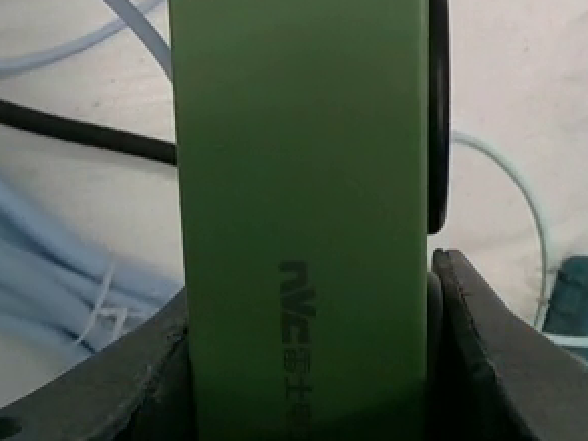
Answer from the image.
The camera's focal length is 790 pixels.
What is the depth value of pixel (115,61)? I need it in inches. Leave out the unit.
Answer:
10
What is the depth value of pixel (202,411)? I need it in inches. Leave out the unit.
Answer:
4
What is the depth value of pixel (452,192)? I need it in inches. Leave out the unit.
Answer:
12
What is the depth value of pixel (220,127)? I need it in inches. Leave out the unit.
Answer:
3
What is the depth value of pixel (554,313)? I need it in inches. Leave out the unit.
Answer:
12
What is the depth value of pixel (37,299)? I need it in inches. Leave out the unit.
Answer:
9
